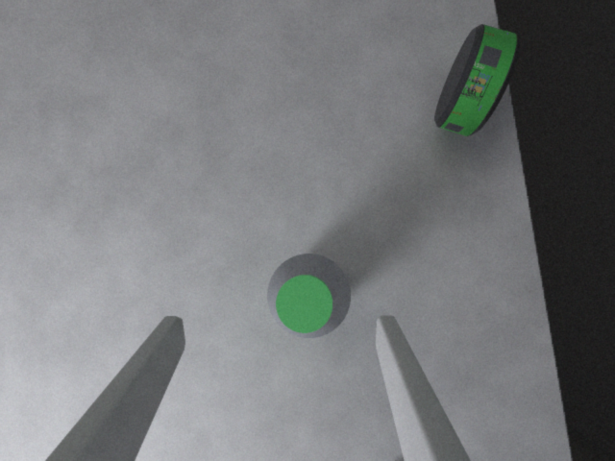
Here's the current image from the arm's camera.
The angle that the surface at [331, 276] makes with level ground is 65°.
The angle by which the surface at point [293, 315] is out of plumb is 90°.
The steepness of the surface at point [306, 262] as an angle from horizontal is 65°.
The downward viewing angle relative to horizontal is 84°.
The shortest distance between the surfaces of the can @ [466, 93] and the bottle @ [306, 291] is 15.1 cm.
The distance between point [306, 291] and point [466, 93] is 20.6 cm.
